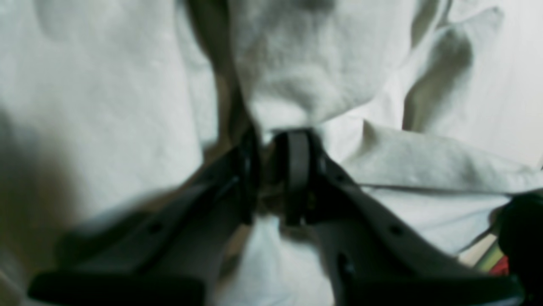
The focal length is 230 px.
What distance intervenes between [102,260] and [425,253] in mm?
74

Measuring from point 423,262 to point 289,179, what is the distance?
0.167 ft

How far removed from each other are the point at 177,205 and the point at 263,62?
2.40 inches

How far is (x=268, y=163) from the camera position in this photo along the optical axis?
0.11 metres

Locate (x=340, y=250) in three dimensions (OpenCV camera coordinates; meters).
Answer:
(0.022, 0.033, 0.079)

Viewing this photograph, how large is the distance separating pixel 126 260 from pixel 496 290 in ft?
0.24

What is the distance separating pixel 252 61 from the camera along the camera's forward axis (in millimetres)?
91

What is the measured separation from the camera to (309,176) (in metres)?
0.09

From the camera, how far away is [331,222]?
3.31 inches

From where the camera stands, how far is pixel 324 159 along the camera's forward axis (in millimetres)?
92

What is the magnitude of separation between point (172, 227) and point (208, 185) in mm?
21

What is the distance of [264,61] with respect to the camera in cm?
9.1

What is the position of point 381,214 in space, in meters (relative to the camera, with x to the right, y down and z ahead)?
(0.030, 0.017, 0.066)

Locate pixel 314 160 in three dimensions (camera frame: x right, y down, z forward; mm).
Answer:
(15, 2, 93)

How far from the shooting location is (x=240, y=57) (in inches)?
3.64

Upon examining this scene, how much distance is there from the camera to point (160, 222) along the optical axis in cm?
6.4

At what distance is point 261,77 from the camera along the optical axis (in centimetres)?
9.1
